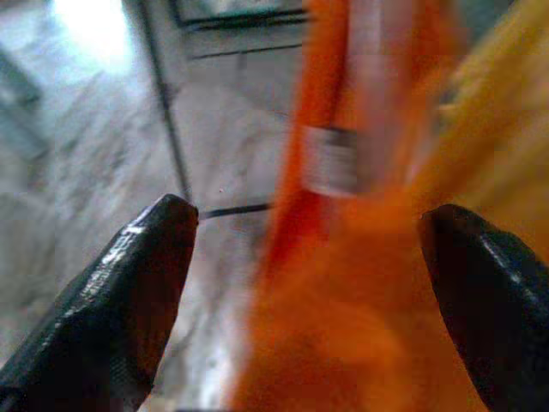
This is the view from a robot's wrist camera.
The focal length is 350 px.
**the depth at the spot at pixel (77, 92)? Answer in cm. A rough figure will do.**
105

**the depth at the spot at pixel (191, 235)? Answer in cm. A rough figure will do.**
10

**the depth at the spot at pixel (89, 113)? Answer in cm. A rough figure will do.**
101

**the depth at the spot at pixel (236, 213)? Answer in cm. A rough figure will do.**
87

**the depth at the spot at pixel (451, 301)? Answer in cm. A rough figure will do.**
8

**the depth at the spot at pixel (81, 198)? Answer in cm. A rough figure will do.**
88

